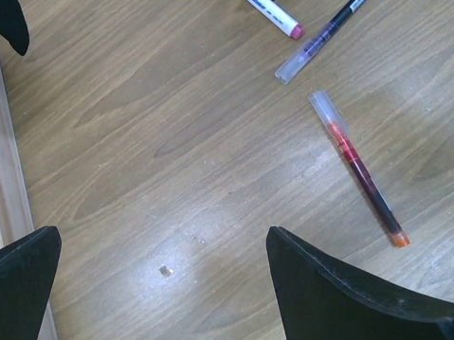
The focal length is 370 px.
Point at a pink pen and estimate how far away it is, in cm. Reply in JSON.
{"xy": [264, 5], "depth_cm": 33.2}
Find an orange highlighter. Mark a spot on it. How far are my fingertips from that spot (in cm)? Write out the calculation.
Where the fingertips would meet: at (161, 236), depth ≈ 14.9 cm
Orange highlighter: at (321, 103), depth ≈ 31.1 cm
Forward = object depth − fingertip depth = 31.1 − 14.9 = 16.2 cm
Right of the fingertips ≈ 12.7 cm
Down from the fingertips ≈ -9.1 cm
Total distance = √(forward² + right² + down²) = √(16.2² + 12.7² + (-9.1)²) = 22.5 cm
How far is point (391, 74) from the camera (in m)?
0.31
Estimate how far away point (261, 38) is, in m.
0.34
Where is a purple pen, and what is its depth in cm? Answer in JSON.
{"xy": [292, 66], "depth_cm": 32.0}
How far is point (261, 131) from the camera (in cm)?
32.6
